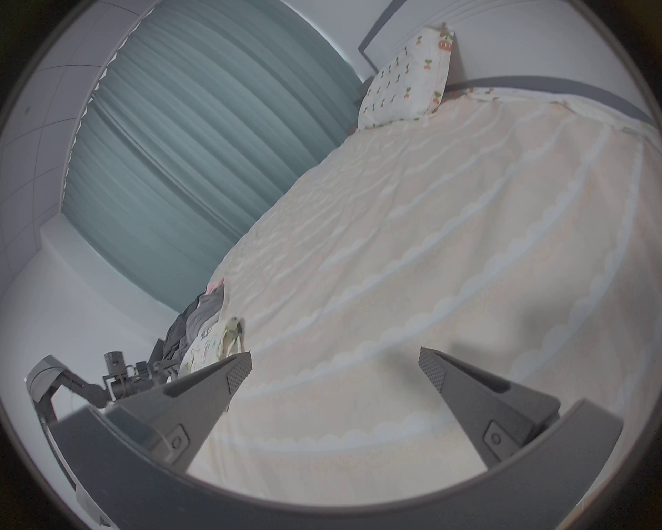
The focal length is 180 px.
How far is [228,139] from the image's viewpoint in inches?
43.77

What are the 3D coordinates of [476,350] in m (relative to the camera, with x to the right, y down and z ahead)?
(0.106, 0.061, 0.100)

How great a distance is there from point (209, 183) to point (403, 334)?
1749 mm

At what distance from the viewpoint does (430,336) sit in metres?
0.131

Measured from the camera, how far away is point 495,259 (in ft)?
0.403

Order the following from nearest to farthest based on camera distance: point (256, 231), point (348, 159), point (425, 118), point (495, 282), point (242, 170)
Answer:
point (495, 282), point (425, 118), point (348, 159), point (256, 231), point (242, 170)

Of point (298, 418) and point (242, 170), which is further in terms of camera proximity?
point (242, 170)

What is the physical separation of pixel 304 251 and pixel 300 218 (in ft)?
0.697

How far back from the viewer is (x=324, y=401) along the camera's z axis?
0.150 meters

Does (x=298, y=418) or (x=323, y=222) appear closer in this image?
(x=298, y=418)

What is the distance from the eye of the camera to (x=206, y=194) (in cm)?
131.1

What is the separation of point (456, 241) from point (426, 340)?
0.106m

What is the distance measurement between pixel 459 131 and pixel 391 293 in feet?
1.218

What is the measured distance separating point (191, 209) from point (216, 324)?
5.083ft

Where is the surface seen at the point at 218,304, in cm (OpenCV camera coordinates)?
(-39.3, 13.5, 55.3)

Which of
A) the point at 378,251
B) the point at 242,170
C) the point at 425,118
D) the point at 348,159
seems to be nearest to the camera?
the point at 378,251

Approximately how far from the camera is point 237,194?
1376 millimetres

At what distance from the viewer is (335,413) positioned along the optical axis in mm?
135

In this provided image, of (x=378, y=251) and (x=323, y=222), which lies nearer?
(x=378, y=251)

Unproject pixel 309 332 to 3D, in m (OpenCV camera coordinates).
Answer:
(-0.027, 0.086, 0.221)

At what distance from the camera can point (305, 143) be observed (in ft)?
4.095

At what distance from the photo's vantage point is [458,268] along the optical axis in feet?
0.480

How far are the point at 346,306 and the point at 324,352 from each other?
0.060m
